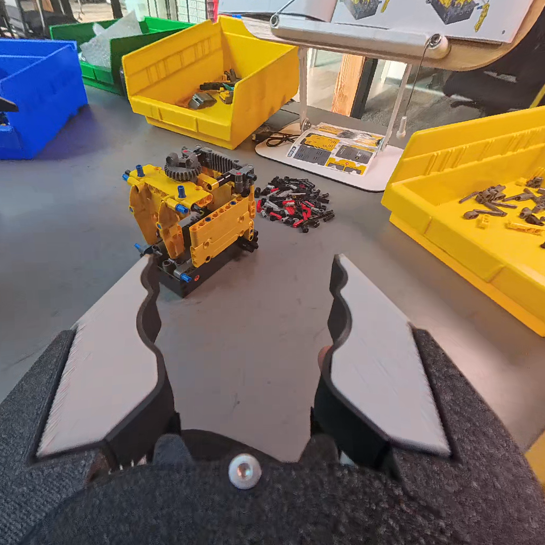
**How far away does point (152, 466) sit from the point where this was shot? [millimeters] Format: JSON**
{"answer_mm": 50}

**I'd like the distance from the camera to point (9, 374). [millimeters] Format: JSON**
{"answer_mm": 202}

**Depth of point (477, 186) from the viewer? [millimeters] Format: JSON**
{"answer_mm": 434}

**How far from the camera would you say point (139, 123) is? [millimeters] Format: JSON**
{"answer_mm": 549}

**Camera-wise, point (15, 448) or point (262, 104), which is closer? Format: JSON**
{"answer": "point (15, 448)"}

**At what distance from the camera does point (426, 385) appear? [millimeters] Format: JSON**
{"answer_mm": 74}

**What distance is there between point (426, 385) and point (139, 123)? [millimeters] Format: JSON**
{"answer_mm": 641}

